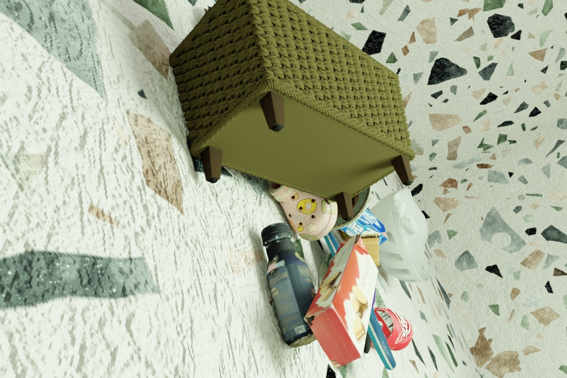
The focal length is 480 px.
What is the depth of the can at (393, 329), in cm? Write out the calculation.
Edge pixels: (381, 307), (400, 350)
Real size ≈ 9.4 cm
Size in the image = √((400 - 381)² + (350 - 307)²) = 47 px
Distance = focal length × real size / size in the image = 480 × 9.4 / 47 = 96.0 cm
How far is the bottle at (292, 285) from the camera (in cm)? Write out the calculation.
Edge pixels: (275, 223), (306, 345)
Real size ≈ 16.4 cm
Size in the image = √((306 - 275)² + (345 - 223)²) = 126 px
Distance = focal length × real size / size in the image = 480 × 16.4 / 126 = 62.5 cm
